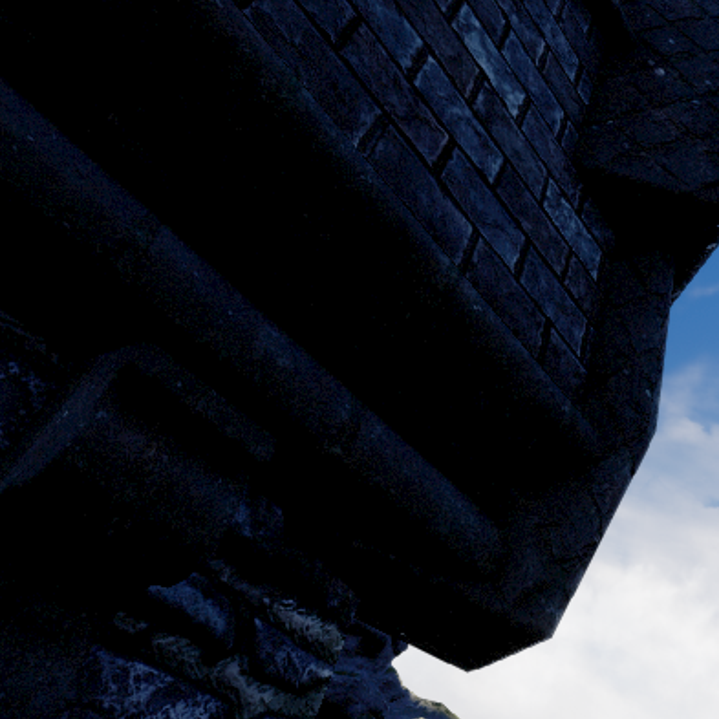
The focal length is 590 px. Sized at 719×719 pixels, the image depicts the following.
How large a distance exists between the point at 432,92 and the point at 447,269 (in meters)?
0.50

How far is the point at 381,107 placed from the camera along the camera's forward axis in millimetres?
1278

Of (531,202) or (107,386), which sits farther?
(531,202)

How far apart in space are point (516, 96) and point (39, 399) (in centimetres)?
151

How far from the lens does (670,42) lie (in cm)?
226

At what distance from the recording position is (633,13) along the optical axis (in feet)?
7.80

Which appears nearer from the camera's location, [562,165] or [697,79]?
[562,165]

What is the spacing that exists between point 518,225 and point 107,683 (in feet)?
4.73

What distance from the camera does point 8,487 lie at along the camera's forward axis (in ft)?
3.19

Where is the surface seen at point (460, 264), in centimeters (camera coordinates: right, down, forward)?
(25, -23, 140)

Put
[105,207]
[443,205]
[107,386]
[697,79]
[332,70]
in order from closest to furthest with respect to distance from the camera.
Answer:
[105,207] → [107,386] → [332,70] → [443,205] → [697,79]

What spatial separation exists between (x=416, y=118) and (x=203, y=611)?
1.25 metres

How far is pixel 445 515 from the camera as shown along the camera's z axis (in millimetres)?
1354

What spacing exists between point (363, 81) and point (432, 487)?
0.91 meters

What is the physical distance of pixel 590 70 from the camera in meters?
2.10

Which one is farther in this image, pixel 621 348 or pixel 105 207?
pixel 621 348

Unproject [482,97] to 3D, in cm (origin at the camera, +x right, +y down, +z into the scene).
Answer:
(34, -73, 157)

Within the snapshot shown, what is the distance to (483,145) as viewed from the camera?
1.54m

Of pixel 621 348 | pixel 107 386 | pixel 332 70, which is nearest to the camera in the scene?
pixel 107 386

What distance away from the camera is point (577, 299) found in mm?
1778

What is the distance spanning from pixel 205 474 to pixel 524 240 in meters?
1.07

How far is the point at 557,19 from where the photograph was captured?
1971 mm

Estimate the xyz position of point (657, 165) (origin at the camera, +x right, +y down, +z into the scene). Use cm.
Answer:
(99, -64, 188)
